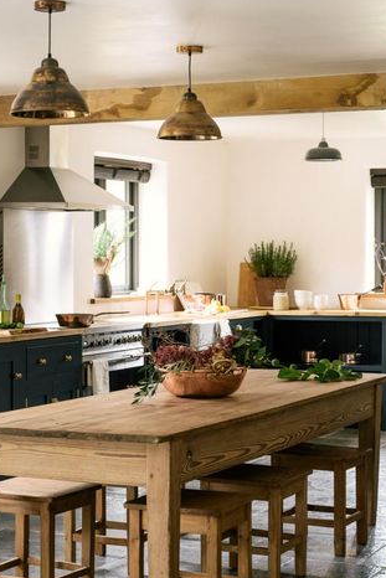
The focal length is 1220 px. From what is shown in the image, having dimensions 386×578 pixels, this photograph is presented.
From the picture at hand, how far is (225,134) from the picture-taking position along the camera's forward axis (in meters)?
10.7

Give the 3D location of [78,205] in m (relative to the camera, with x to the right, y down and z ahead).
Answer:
(-0.76, -0.56, 8.11)

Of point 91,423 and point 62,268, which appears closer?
point 91,423

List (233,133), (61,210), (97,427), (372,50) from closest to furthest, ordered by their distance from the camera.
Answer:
(97,427), (372,50), (61,210), (233,133)

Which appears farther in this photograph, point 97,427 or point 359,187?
point 359,187

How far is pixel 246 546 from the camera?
4913mm

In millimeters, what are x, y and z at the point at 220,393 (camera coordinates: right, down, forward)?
(118, 454, 5269)

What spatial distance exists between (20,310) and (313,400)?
315 cm

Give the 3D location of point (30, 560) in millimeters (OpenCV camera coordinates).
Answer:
(-689, 1150, 5140)

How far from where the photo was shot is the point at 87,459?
4.40 meters

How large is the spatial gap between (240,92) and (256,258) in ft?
13.8

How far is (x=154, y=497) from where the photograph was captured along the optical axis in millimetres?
4291

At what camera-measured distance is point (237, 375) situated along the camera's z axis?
5.29 metres

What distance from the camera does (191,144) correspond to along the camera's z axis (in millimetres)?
11035

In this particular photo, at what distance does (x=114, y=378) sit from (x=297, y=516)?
4.03 meters

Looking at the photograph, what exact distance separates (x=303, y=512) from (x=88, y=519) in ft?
3.37

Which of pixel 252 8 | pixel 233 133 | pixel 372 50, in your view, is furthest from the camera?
pixel 233 133

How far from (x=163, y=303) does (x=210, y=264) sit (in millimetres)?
1317

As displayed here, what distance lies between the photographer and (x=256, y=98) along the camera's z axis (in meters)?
7.23

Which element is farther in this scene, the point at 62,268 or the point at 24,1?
the point at 62,268

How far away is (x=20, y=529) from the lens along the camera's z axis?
203 inches

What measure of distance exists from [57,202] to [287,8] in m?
3.08

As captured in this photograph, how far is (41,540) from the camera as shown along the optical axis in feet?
15.7
